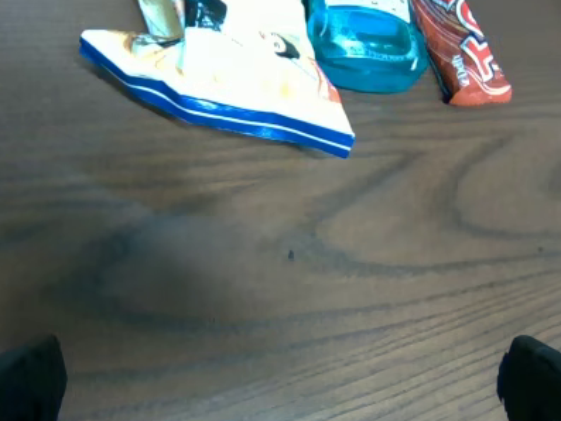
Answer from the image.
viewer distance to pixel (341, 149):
26 centimeters
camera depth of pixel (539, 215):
30 centimeters
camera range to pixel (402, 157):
28 centimeters
